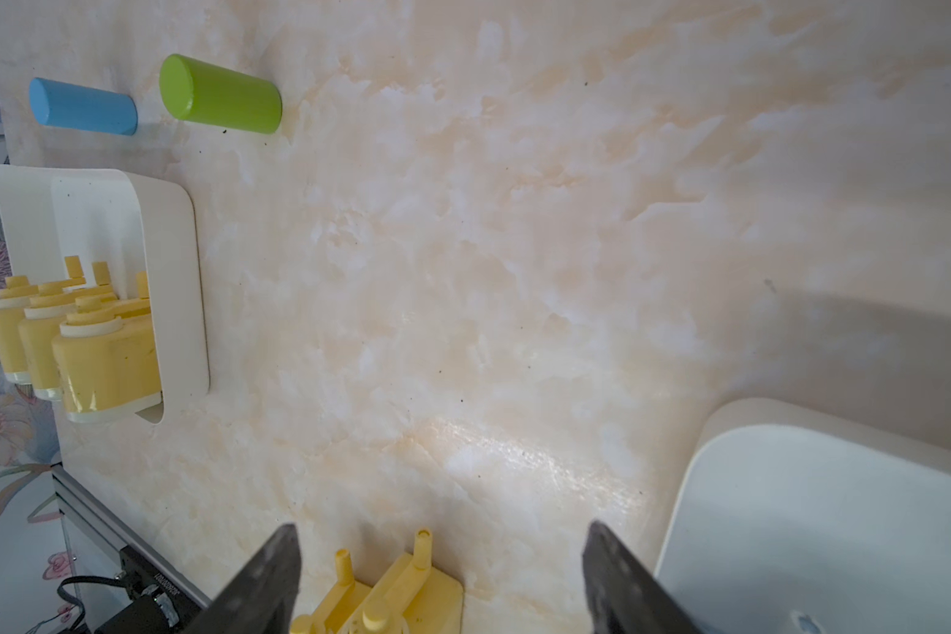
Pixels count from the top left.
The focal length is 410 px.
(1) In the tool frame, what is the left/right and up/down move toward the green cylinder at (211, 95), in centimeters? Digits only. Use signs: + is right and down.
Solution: [-12.4, -9.0]
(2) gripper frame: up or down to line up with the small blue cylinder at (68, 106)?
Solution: up
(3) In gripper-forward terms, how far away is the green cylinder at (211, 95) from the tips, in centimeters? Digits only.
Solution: 18.1
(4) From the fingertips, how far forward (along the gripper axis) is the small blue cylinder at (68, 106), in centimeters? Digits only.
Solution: 26.4
